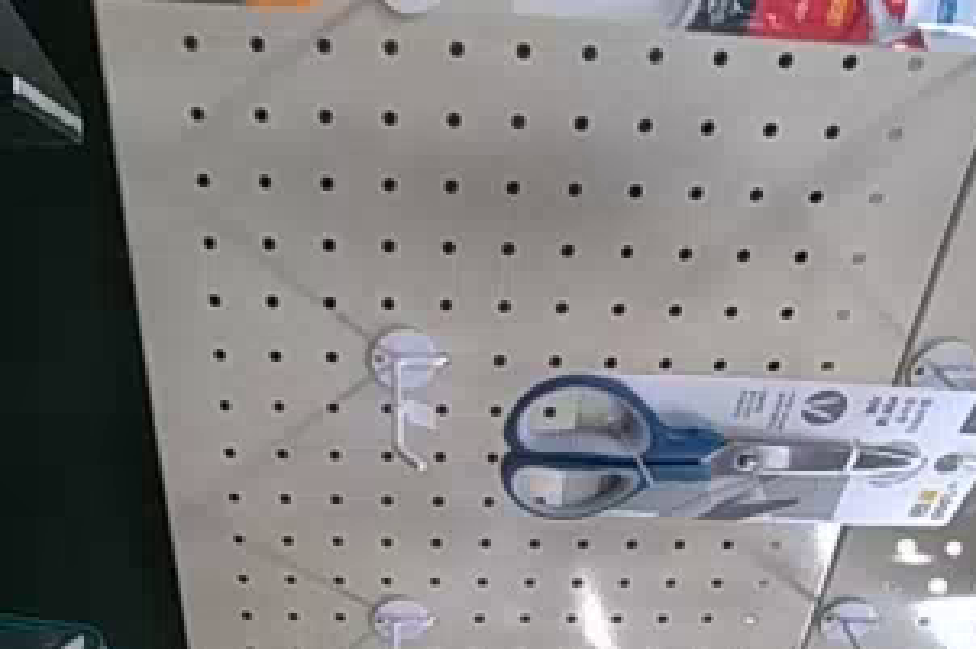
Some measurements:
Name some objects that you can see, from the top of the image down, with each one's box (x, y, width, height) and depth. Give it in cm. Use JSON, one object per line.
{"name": "white pegboard hook", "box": [368, 329, 81, 142], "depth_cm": 35.7}
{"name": "blue scissors", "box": [501, 375, 420, 145], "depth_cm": 29.1}

